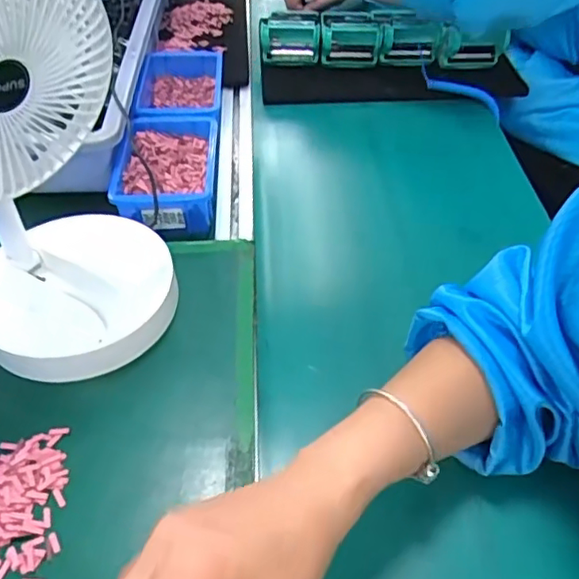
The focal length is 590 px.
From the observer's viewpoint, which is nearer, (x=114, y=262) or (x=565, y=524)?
(x=565, y=524)

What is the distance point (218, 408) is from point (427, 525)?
0.541 ft

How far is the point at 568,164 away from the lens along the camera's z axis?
893 mm

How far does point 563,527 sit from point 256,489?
0.218 metres

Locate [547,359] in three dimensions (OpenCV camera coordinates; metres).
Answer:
(0.156, 0.042, 0.354)

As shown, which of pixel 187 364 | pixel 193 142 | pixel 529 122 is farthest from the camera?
pixel 529 122

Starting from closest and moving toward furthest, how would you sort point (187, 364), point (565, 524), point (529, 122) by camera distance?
1. point (565, 524)
2. point (187, 364)
3. point (529, 122)

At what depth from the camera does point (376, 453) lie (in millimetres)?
329

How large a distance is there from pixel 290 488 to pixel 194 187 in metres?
0.354

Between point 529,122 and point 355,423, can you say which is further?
point 529,122

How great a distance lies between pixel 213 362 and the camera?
1.503 ft

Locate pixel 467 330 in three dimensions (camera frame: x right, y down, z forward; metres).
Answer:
(0.115, 0.026, 0.380)

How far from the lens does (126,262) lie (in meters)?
0.488

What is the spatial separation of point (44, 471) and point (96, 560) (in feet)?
0.235

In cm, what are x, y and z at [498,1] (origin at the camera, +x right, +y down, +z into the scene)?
(23.5, -32.3, 65.9)

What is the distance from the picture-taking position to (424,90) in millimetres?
762

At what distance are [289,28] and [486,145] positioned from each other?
29.6cm

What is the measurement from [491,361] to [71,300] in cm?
32.0

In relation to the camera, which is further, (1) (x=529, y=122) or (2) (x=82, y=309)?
(1) (x=529, y=122)

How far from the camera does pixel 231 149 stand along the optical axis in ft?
2.265

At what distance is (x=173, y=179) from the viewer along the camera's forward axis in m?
0.593

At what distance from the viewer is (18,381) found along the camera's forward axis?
1.444 feet

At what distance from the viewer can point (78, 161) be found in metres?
0.565
